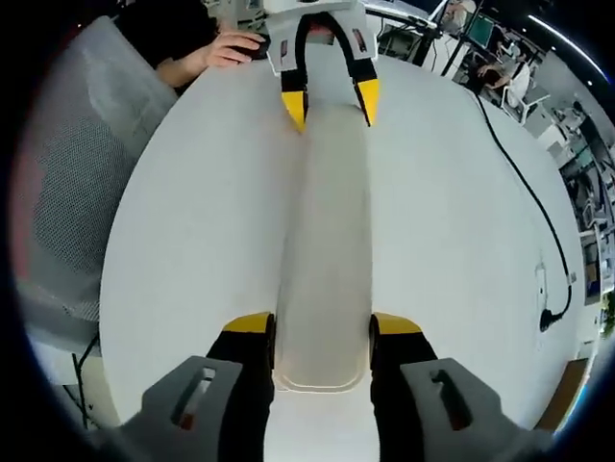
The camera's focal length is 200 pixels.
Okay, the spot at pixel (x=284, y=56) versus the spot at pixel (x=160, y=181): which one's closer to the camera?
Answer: The spot at pixel (x=284, y=56).
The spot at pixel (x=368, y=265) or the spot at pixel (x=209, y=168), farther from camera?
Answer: The spot at pixel (x=209, y=168).
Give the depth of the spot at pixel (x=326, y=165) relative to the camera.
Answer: 14.4 cm.
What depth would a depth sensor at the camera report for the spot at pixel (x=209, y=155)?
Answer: 17.9 cm.
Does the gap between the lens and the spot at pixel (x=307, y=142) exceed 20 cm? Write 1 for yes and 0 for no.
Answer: 0
